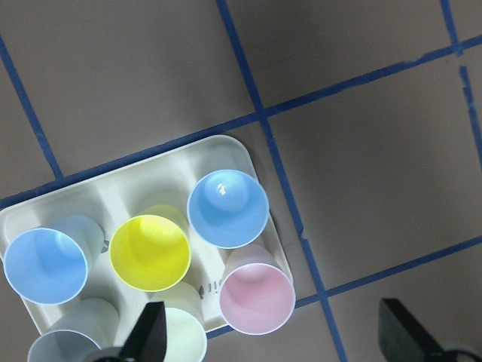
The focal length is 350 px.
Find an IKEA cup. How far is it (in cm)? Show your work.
Pixel: (49, 260)
Edge pixels: (43, 224), (70, 299)
Size in the image = sqrt((70 - 43)^2 + (299 - 224)^2) = 80 px
Actual size: about 7.3 cm
Depth = focal length * actual size / size in the image = 350 * 7.3 / 80 = 31.9 cm
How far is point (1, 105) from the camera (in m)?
0.37
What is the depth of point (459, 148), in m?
0.41
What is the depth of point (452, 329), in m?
0.45
